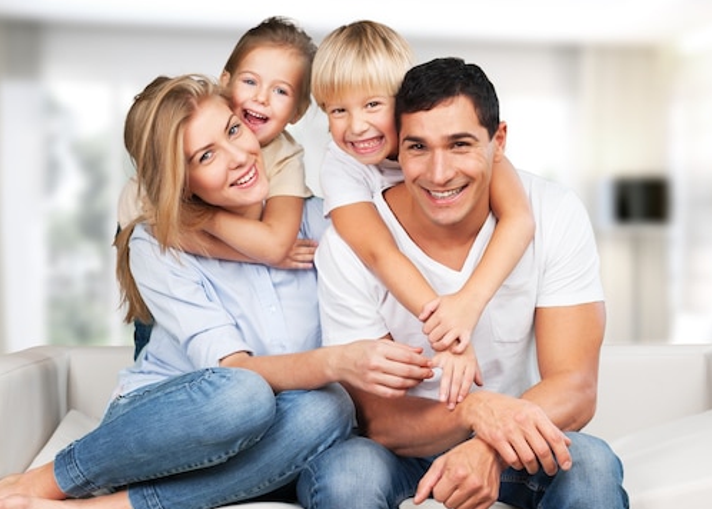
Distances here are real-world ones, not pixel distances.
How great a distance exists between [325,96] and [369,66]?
0.41 ft

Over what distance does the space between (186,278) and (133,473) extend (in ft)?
1.30

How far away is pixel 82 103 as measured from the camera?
7.07 metres

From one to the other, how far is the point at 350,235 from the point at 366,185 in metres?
0.17

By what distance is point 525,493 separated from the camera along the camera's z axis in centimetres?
179

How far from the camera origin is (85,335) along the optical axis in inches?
279

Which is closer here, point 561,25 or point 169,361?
point 169,361

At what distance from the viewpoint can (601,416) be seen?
2.42 meters

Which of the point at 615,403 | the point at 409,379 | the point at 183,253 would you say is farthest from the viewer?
the point at 615,403

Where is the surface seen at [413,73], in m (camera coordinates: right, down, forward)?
(0.10, -0.33, 1.86)

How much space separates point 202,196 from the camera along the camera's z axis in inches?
80.1

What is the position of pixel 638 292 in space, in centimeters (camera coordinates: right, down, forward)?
(215, 29, 781)

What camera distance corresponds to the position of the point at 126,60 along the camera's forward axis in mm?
7036

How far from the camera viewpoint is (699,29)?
7.10 m

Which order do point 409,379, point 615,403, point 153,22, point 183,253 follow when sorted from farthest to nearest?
point 153,22 > point 615,403 > point 183,253 > point 409,379

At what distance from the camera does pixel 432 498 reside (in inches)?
72.6

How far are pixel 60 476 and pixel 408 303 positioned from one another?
682 mm

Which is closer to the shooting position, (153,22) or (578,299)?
(578,299)

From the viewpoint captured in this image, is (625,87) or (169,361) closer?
(169,361)

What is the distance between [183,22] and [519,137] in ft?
8.47

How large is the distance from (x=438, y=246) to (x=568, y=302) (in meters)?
0.27

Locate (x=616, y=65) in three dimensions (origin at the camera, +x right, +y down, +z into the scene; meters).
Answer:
(1.96, -1.43, 7.72)

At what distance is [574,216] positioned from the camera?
1.97 m
